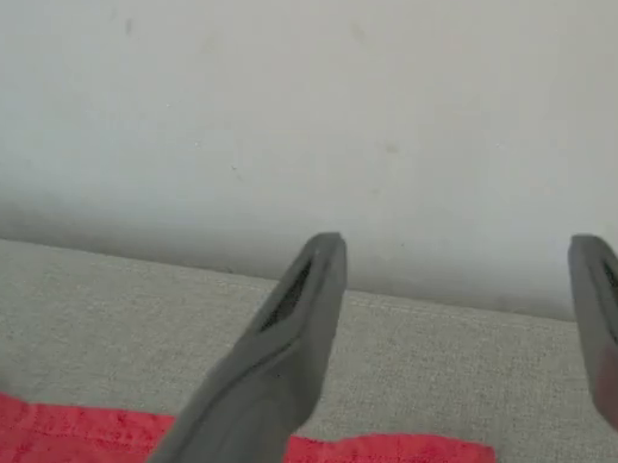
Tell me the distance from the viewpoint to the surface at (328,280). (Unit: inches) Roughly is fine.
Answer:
4 in from the camera.
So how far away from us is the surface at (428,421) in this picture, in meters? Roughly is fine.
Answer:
Close to 0.32 m.
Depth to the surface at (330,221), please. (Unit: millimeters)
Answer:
Its depth is about 477 mm.
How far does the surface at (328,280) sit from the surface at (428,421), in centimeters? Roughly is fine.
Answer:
About 25 cm, straight-line.
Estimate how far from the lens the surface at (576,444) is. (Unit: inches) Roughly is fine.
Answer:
It's about 11 in away.
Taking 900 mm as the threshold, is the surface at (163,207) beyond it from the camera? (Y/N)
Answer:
N
